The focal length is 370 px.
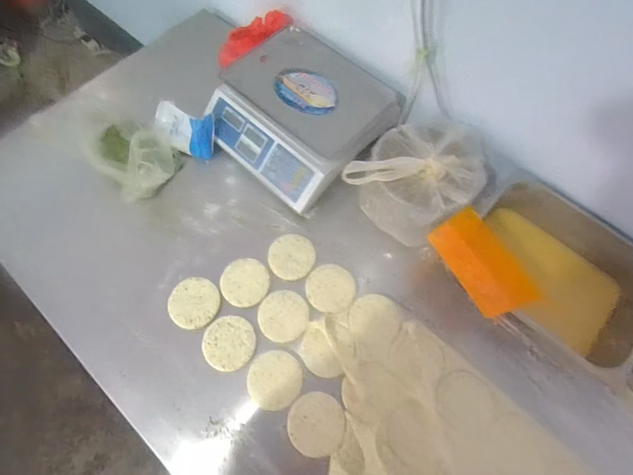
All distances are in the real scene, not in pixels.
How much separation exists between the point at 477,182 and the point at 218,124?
56.2 centimetres

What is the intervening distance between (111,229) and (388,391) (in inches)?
24.90

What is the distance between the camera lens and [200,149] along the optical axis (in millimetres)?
842

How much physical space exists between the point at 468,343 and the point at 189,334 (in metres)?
0.521

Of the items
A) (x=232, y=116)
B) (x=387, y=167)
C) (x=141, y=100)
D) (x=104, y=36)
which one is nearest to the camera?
(x=387, y=167)

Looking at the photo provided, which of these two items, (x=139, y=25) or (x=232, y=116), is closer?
(x=232, y=116)

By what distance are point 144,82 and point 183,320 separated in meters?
0.659

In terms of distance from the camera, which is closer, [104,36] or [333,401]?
[333,401]

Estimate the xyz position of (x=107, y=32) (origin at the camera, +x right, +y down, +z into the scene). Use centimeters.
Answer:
(-122.6, -119.9, 211.9)

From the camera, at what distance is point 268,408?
63.6 cm

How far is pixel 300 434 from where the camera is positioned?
2.032 feet

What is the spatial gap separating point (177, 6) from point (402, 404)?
196.8 cm

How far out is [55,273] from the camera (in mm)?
712

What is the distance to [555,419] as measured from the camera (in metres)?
0.649

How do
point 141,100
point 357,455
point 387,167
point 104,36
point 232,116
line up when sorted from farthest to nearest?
1. point 104,36
2. point 141,100
3. point 232,116
4. point 387,167
5. point 357,455

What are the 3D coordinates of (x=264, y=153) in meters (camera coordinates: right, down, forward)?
(-0.111, -0.179, 0.784)

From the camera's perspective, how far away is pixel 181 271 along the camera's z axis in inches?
29.04

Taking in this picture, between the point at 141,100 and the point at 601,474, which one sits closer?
the point at 601,474

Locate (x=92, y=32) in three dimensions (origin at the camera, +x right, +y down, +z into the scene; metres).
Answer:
(-1.293, -1.180, 2.088)

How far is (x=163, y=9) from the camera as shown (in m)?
1.785

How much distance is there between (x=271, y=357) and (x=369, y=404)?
188 millimetres

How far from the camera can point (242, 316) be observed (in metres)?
0.697

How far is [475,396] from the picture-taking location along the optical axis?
65.7 cm
